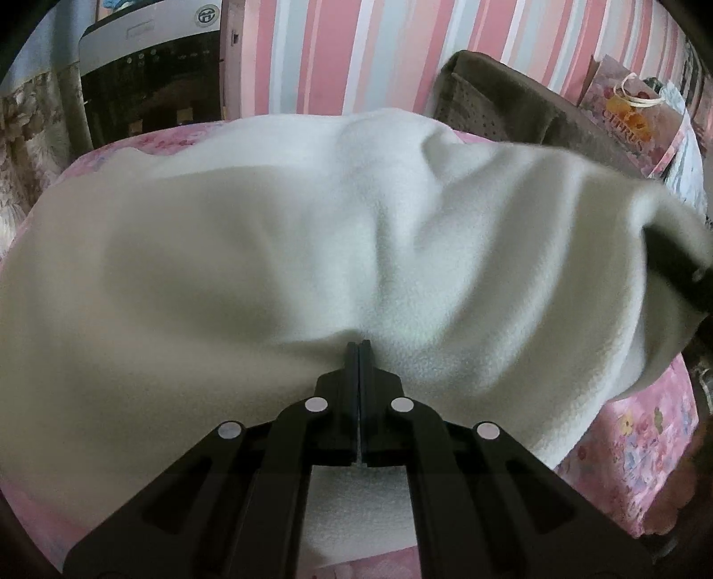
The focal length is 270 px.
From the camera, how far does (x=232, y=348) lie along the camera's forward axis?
11.4 cm

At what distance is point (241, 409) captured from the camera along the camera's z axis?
0.334ft

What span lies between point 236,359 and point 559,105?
783 millimetres

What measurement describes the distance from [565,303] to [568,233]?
3.7 cm

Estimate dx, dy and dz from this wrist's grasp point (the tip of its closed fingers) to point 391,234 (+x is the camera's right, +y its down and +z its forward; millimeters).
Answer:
(17, -60, 2)

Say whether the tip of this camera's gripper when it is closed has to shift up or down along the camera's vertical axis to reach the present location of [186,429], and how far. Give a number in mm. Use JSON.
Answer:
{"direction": "down", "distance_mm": 30}

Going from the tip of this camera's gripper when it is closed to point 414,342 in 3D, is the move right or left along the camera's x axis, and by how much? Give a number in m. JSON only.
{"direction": "right", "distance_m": 0.026}

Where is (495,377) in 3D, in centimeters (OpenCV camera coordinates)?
(6.1, 4.0, 10.5)

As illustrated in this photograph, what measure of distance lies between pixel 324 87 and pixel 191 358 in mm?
883

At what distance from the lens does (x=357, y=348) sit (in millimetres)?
114

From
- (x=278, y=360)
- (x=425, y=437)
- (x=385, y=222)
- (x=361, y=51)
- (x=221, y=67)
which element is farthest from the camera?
(x=361, y=51)

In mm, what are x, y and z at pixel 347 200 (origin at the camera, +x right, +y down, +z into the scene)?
(-4, -46, 144)

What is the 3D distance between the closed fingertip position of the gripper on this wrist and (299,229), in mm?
71

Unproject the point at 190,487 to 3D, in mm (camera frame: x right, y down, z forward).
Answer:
(-39, 47, 43)

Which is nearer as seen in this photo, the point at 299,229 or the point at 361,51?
the point at 299,229

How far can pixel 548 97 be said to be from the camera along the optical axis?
0.444m

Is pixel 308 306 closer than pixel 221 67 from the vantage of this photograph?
Yes

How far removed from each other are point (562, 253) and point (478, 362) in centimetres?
7.0

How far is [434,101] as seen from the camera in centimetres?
78.4

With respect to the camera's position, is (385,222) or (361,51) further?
(361,51)

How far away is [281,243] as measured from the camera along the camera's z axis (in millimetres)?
136

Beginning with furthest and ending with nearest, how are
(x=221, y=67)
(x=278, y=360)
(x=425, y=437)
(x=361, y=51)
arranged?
1. (x=361, y=51)
2. (x=221, y=67)
3. (x=278, y=360)
4. (x=425, y=437)

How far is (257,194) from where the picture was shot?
14.6 cm

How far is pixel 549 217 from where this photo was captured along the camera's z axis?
113 mm

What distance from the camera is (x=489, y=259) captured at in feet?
0.403

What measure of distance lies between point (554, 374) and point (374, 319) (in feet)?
0.289

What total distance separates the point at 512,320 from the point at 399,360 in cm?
5.4
